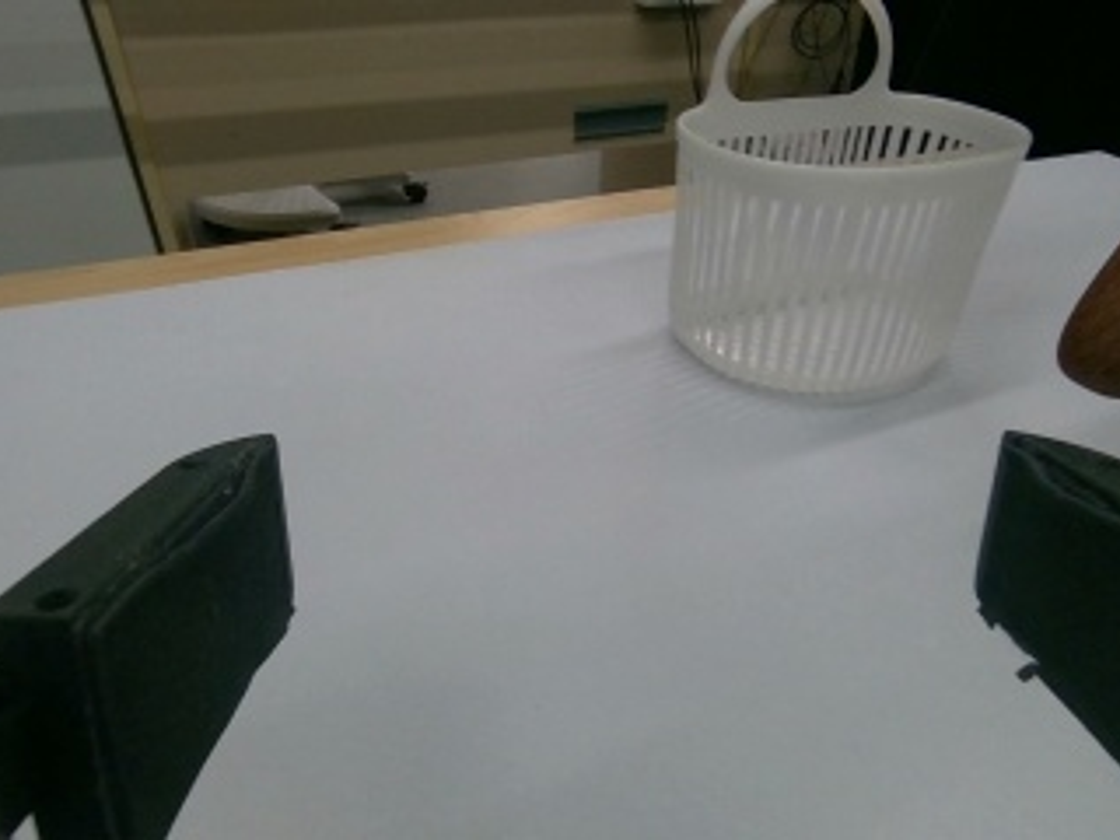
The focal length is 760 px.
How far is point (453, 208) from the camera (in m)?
2.077
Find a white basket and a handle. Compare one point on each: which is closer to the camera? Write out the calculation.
White basket: pixel (841, 187), depth ≈ 25.0 cm
Handle: pixel (712, 96), depth ≈ 30.0 cm
Depths: 25.0 < 30.0
Closer to the camera: white basket
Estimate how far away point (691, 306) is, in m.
0.313
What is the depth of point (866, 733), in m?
0.185
